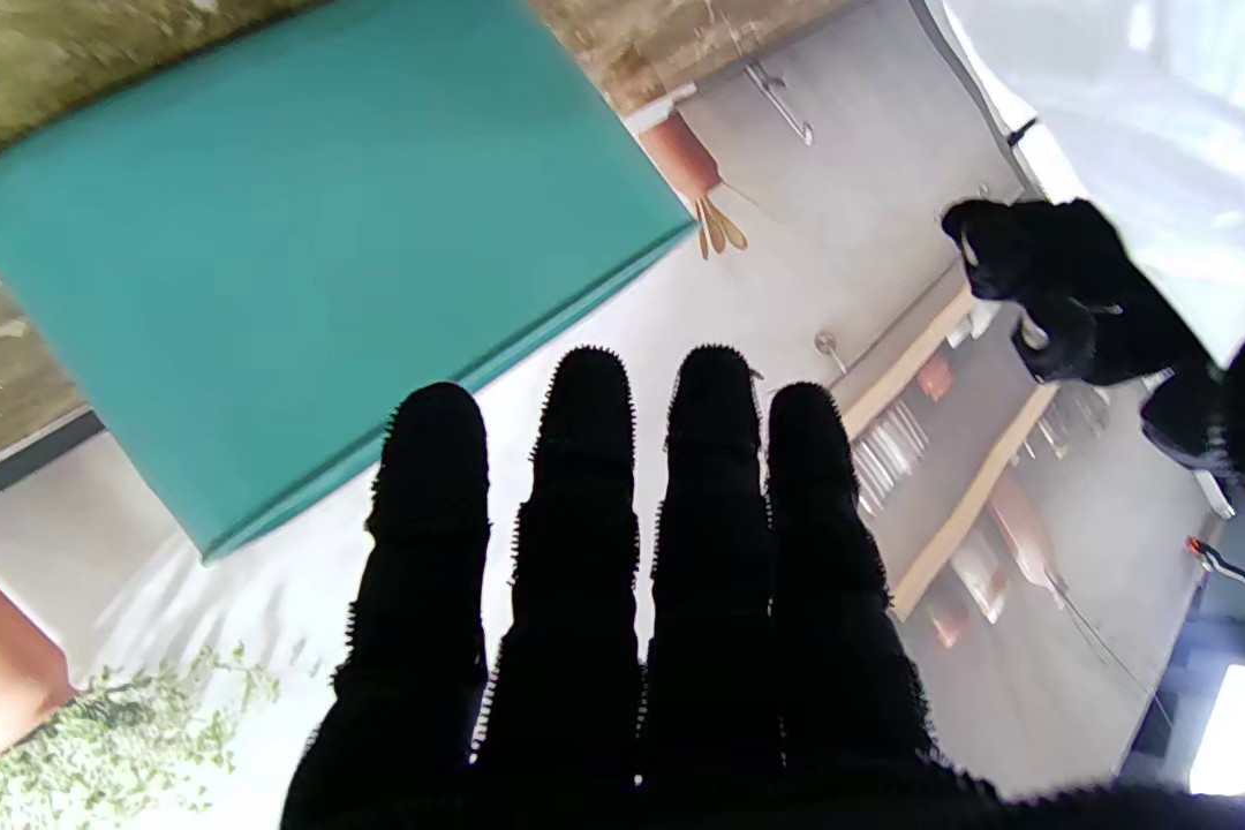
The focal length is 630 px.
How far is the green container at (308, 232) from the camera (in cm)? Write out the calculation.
True size ≈ 21.3 cm
Edges: (79, 385), (558, 47)
Apparent size = √((558 - 79)² + (385 - 47)²) = 586 px
Distance = focal length × true size / apparent size = 630 × 21.3 / 586 = 22.9 cm
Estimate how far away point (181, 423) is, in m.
0.206
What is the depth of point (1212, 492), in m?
1.208
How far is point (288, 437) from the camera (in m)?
0.208
